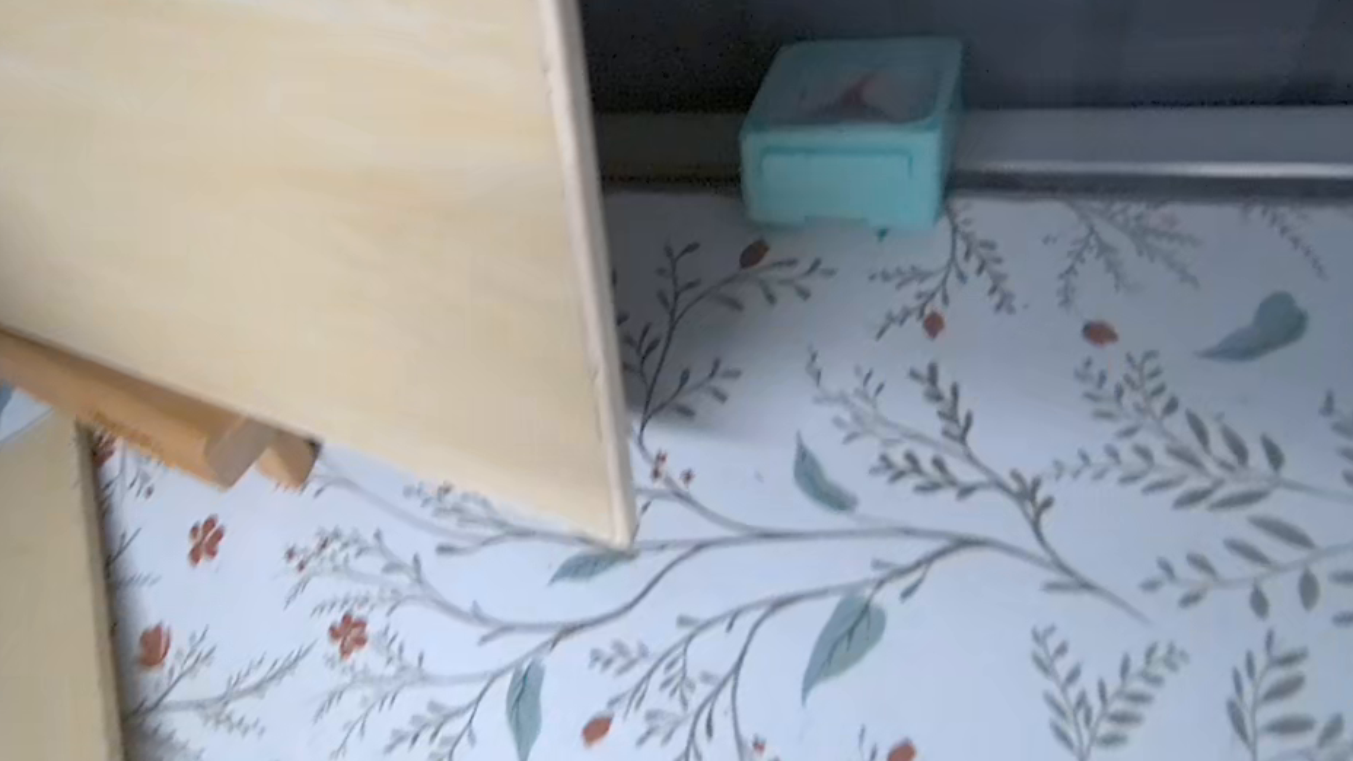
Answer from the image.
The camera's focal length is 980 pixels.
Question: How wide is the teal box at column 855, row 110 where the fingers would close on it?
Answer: 6.0 cm

